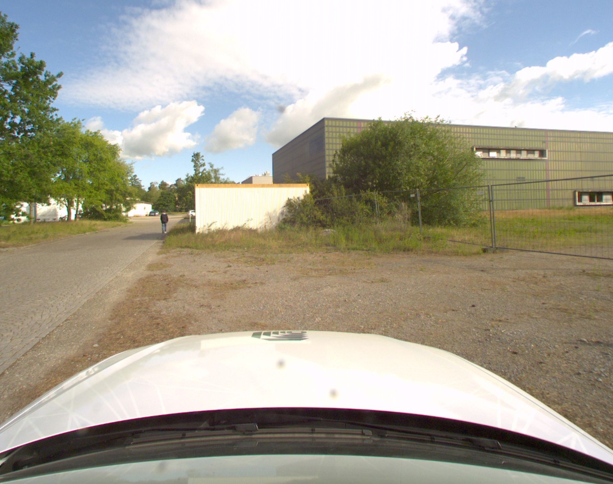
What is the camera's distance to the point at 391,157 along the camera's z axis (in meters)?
18.9

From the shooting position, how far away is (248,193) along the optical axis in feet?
56.6

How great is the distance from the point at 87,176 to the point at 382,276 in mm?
32382

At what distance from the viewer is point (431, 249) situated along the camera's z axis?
1111 centimetres

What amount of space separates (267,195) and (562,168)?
4267 cm

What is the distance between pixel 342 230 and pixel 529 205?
36.9 meters

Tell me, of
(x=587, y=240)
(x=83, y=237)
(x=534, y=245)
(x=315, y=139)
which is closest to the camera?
(x=534, y=245)

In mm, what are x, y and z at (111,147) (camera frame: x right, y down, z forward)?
(-19992, -9439, 31707)

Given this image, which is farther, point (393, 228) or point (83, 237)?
point (83, 237)

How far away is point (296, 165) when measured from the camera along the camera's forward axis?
1674 inches

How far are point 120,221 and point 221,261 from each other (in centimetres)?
3577

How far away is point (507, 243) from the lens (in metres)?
11.8

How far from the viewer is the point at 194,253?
36.6ft

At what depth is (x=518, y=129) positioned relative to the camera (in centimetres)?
4100

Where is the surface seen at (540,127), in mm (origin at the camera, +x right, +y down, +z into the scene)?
(27831, -13669, 41864)

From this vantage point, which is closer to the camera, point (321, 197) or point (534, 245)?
point (534, 245)

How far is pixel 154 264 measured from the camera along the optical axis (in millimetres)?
9220

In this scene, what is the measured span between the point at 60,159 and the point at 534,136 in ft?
158

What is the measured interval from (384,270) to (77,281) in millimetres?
6811

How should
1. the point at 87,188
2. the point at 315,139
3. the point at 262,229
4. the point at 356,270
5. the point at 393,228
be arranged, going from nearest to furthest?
1. the point at 356,270
2. the point at 393,228
3. the point at 262,229
4. the point at 87,188
5. the point at 315,139

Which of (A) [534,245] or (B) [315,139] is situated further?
(B) [315,139]

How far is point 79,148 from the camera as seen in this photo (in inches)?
1148

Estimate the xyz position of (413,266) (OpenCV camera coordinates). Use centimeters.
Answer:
(249, 54, 835)
